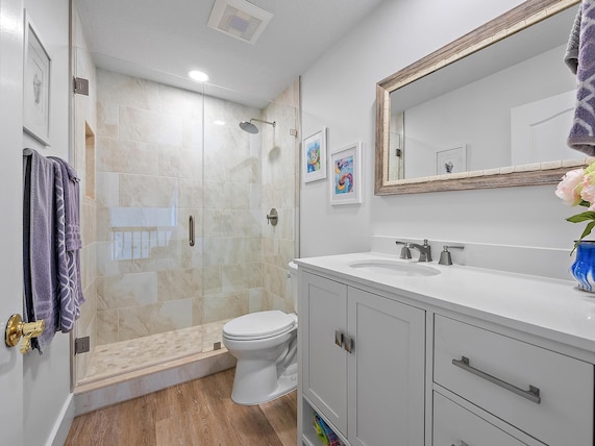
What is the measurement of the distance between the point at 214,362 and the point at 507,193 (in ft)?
6.98

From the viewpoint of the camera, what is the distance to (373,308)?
0.90 meters

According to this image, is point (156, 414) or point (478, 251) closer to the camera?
point (478, 251)

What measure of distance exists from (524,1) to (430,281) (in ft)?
3.56

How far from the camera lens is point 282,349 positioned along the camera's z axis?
1.85 m

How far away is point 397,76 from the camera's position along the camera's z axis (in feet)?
4.62

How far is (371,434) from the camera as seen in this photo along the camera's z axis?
36.0 inches

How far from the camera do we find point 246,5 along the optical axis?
1.57m

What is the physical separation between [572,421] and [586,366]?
11 cm

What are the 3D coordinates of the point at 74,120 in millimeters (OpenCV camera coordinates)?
(-1344, -621, 1675)

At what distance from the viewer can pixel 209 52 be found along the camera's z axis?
6.67 feet

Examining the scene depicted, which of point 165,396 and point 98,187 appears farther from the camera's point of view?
point 98,187

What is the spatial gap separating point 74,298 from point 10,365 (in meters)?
0.72

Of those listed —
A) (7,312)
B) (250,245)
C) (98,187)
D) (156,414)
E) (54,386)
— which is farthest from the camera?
(250,245)

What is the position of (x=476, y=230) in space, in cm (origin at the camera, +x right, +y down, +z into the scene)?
(77, 3, 111)

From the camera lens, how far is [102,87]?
7.30 feet

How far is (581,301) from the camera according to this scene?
64cm

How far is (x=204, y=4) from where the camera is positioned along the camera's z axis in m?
1.58

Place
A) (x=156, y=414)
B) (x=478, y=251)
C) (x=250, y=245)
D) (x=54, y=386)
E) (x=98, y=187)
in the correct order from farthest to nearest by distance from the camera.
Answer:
1. (x=250, y=245)
2. (x=98, y=187)
3. (x=156, y=414)
4. (x=54, y=386)
5. (x=478, y=251)

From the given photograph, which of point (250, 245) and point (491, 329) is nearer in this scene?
point (491, 329)

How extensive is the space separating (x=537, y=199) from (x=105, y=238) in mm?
2740

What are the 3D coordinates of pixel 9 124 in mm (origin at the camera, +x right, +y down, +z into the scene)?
(-595, -204, 580)

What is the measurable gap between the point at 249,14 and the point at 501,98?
1.48 meters
